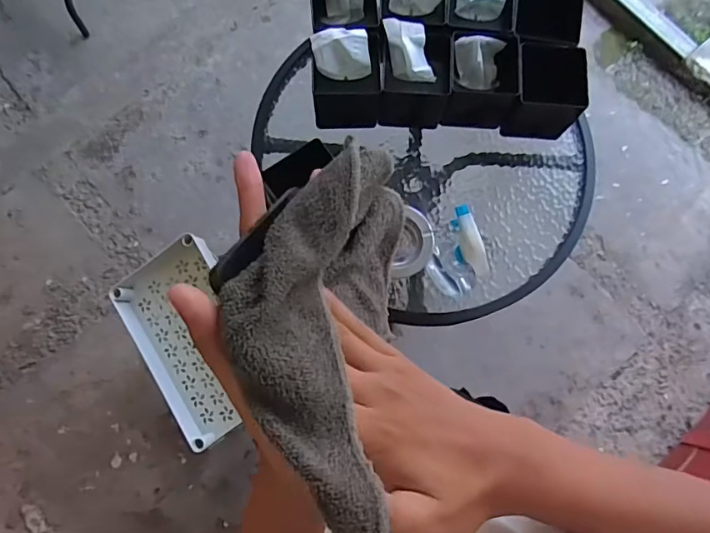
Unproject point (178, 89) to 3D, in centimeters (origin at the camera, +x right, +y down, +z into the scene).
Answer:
(-61.5, -61.8, 171.5)

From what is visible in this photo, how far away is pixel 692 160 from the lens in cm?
173.6

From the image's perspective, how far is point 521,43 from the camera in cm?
81.1

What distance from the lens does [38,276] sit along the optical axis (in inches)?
60.85

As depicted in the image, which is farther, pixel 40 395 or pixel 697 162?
pixel 697 162

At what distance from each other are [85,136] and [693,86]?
2153 mm

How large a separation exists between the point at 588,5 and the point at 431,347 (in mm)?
1449

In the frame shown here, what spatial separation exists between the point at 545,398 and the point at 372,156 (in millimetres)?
1416

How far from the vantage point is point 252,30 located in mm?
1779

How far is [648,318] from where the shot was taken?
158.1cm

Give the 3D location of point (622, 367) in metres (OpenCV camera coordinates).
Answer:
(0.840, 0.318, 1.546)

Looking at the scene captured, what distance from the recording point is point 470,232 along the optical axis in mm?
649

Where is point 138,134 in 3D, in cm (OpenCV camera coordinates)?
(-73.3, -44.8, 166.7)

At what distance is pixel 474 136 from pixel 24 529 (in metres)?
1.602

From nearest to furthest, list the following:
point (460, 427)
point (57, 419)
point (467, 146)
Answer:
point (460, 427)
point (467, 146)
point (57, 419)

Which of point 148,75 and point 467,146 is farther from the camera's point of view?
point 148,75

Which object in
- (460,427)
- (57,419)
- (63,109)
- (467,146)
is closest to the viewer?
(460,427)

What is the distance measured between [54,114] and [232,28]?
26.91 inches

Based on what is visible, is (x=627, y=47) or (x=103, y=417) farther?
(x=627, y=47)

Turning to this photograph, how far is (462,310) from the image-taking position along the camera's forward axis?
831 millimetres

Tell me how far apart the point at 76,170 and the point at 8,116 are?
32.5cm

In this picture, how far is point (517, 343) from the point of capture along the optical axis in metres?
1.511

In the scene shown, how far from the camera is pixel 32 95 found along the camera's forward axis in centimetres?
170.9
